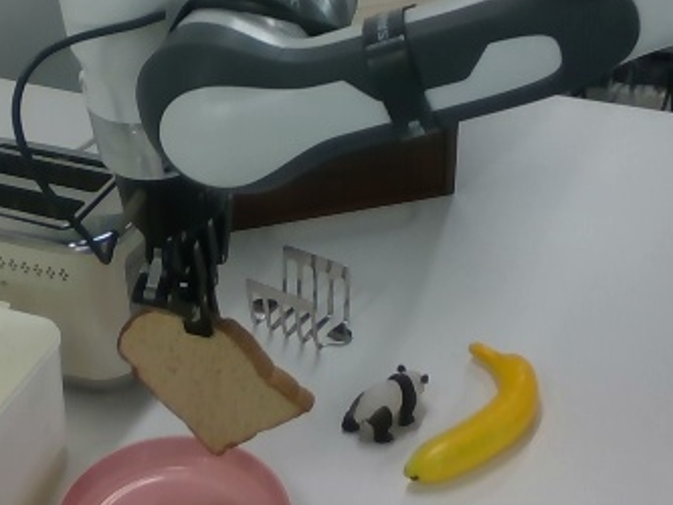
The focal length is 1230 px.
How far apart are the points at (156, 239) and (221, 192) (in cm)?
5.5
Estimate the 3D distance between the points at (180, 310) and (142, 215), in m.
0.083
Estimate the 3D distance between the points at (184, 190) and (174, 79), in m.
0.183
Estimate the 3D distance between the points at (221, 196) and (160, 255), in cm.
5.9
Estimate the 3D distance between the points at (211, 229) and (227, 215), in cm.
4.4
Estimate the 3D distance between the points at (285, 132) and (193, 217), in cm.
20.5
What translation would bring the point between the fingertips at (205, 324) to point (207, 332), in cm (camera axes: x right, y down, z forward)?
0.1, 0.5, -1.2
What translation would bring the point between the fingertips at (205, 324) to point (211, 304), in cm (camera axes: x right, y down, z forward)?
0.4, -1.7, -1.4
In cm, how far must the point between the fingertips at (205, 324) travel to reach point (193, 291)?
5.9
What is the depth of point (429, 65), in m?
0.605
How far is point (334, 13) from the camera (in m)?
0.702
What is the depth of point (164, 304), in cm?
85.0
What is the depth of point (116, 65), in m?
0.744
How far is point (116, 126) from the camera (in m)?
0.778
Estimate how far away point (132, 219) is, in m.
0.849
